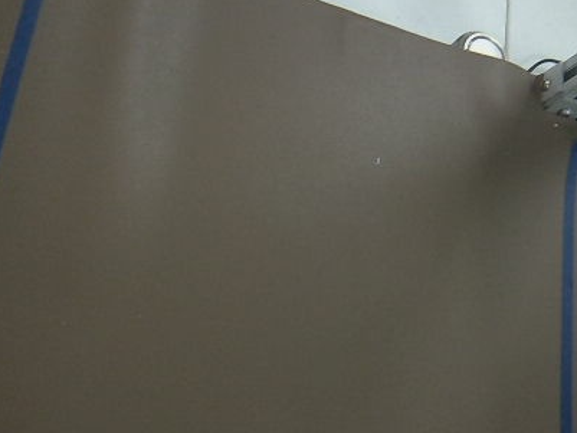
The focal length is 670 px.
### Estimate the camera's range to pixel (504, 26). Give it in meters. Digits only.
0.682

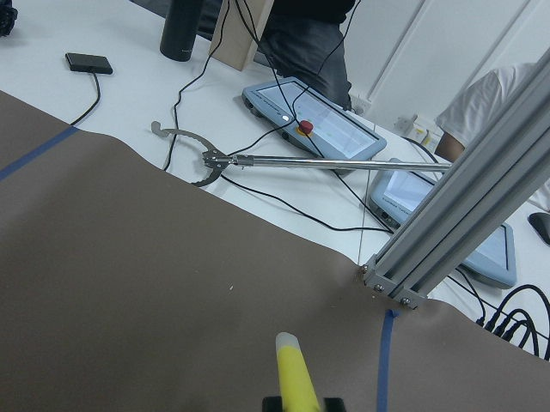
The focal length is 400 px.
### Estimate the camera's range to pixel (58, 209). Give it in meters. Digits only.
0.358

